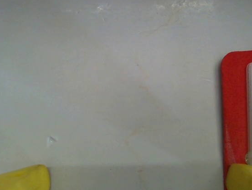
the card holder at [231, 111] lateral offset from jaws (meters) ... right 0.046
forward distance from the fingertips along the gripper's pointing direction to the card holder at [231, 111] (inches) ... 0.4
